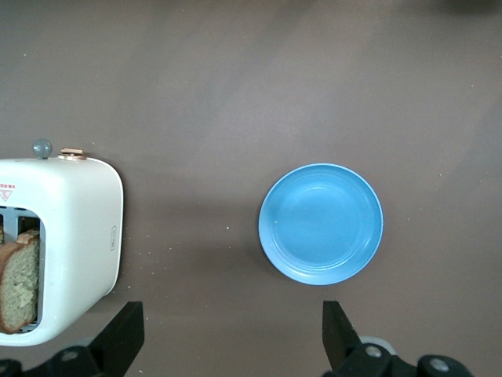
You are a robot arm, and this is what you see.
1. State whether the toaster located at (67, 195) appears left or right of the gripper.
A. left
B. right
A
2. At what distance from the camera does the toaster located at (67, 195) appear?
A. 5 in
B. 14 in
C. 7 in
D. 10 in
B
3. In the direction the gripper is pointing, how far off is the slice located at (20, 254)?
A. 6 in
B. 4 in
A
